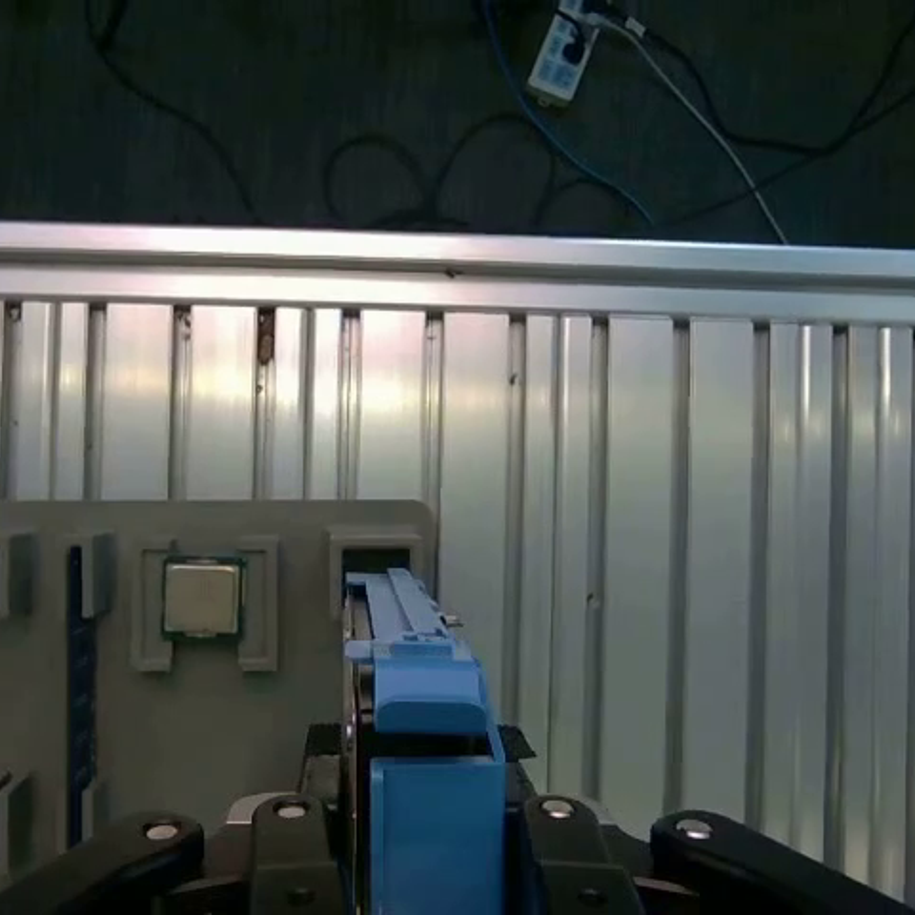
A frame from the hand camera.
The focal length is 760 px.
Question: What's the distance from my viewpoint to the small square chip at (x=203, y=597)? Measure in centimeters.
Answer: Around 33.4 centimeters

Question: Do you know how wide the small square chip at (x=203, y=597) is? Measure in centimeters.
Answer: Around 3.3 centimeters

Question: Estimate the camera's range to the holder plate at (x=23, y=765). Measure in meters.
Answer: Around 0.344 meters

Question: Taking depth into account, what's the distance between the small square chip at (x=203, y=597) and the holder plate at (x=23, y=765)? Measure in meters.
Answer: Around 0.116 meters

